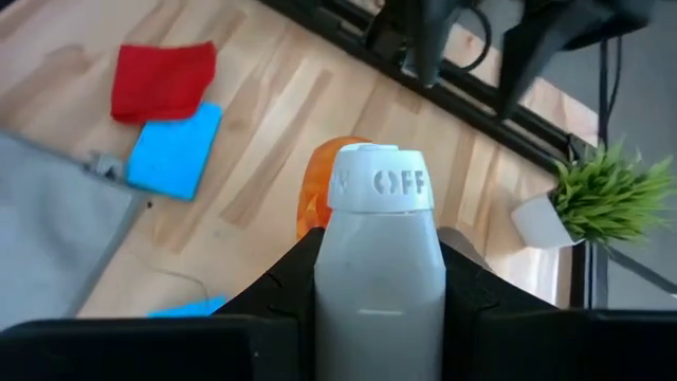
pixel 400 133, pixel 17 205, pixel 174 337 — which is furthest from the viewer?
pixel 400 133

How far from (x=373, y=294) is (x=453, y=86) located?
1.589ft

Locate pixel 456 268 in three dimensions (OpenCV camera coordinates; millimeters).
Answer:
(27, 17, 76)

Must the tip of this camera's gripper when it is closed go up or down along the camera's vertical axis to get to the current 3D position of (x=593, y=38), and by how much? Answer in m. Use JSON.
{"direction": "up", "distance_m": 0.120}

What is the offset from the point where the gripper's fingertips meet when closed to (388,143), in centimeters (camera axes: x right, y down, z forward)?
(5.6, -7.7, 32.9)

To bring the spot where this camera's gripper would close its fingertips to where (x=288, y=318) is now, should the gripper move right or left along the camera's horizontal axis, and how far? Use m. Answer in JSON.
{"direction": "left", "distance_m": 0.019}

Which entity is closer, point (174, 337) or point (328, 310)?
point (174, 337)

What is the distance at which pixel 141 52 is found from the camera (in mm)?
367

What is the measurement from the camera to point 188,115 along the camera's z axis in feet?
1.132

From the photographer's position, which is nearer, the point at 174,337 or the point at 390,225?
the point at 174,337

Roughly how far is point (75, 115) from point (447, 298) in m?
0.387

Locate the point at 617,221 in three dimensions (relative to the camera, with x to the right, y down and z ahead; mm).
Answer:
(289, 33, 349)

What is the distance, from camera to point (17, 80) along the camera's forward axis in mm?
323

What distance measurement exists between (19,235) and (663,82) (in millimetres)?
3480

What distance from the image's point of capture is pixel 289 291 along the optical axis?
0.218 ft

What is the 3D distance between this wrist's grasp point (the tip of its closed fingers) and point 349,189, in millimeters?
35

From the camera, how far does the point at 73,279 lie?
27.4 centimetres

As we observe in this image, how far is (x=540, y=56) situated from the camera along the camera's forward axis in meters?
0.205

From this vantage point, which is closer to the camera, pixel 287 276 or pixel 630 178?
pixel 287 276

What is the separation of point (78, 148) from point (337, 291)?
1.145ft

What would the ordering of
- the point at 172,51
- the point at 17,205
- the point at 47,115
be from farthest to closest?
the point at 172,51, the point at 47,115, the point at 17,205

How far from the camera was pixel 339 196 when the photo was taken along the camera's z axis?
0.268ft

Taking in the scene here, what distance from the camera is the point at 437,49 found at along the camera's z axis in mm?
188

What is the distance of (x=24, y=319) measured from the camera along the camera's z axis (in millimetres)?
257

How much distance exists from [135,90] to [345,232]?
35.1cm

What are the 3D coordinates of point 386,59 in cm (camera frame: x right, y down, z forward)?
(6.8, -17.4, 46.1)

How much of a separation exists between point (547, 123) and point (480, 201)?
0.194 metres
